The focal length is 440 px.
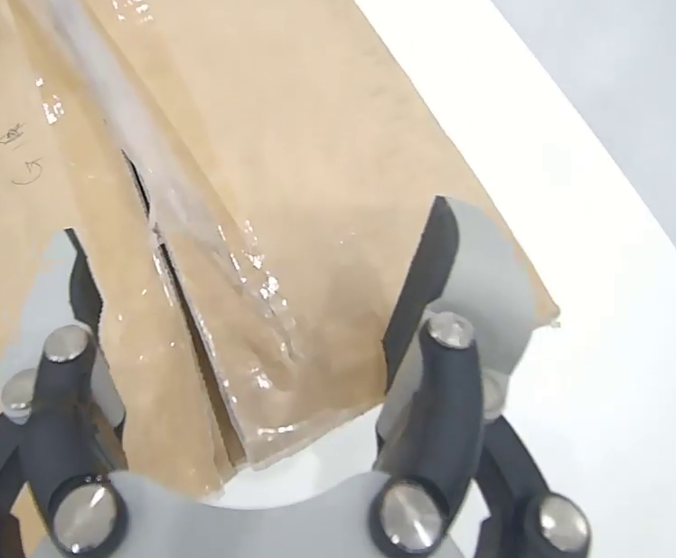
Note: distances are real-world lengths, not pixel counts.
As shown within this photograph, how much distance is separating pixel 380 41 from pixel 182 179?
0.344ft

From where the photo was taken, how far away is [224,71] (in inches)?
6.85

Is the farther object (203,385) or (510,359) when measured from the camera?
(203,385)

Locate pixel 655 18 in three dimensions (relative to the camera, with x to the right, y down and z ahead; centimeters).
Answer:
(77.7, -61.5, 102.3)

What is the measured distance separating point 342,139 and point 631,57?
3.872 feet

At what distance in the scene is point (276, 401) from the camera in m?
0.16

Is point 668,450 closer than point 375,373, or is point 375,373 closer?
point 375,373

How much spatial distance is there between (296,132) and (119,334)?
0.11 m

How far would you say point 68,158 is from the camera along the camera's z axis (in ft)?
0.58

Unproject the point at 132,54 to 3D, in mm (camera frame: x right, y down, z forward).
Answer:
(-94, -99, 173)

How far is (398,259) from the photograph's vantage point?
6.58 inches

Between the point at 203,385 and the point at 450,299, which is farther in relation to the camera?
the point at 203,385

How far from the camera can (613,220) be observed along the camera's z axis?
1.076ft

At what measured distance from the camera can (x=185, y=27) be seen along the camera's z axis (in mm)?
175

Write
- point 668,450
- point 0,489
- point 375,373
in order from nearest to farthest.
point 0,489, point 375,373, point 668,450

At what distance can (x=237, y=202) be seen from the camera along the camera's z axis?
0.17m

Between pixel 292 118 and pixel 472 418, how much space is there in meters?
0.13

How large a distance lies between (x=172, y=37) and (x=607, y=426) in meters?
0.34

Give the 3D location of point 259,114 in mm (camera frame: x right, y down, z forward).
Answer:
(-33, -67, 172)

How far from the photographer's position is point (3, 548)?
0.07 meters

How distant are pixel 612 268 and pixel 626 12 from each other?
3.544 ft

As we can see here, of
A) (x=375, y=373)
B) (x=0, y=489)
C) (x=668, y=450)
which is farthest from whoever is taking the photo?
(x=668, y=450)

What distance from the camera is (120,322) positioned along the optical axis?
0.573 feet
